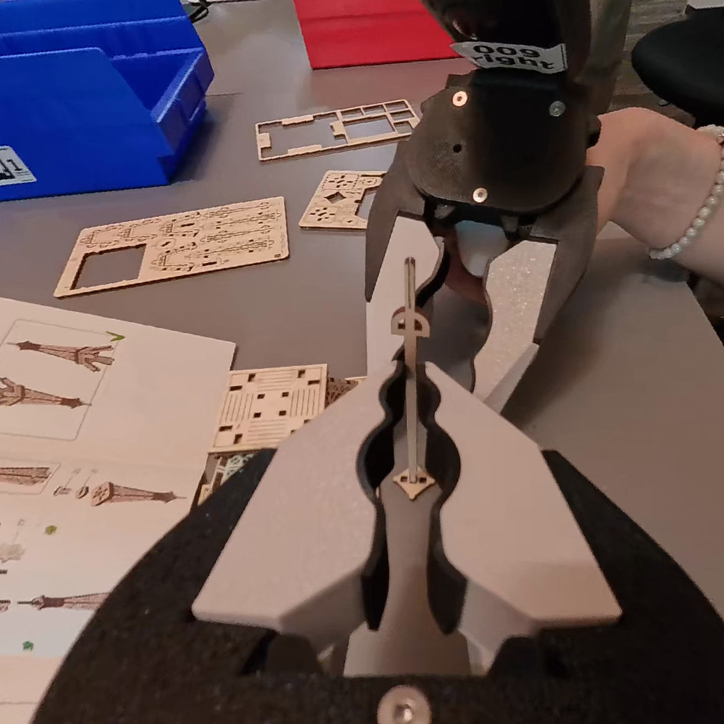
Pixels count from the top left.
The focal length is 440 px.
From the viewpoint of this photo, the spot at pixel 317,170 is 43.5 centimeters away.
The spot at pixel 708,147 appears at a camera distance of 23.7 centimeters.
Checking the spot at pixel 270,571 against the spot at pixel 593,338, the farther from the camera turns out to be the spot at pixel 593,338.
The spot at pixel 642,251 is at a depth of 29.8 centimeters.
